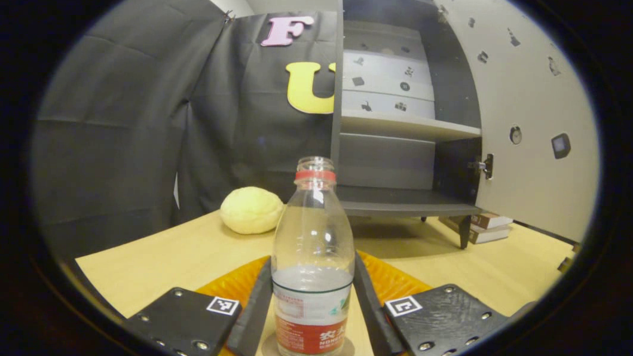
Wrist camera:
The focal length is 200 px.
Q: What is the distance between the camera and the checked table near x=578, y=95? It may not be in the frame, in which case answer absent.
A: absent
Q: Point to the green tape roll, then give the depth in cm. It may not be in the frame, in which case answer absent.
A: absent
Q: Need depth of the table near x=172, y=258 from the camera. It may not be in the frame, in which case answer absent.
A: 30.7 centimeters.
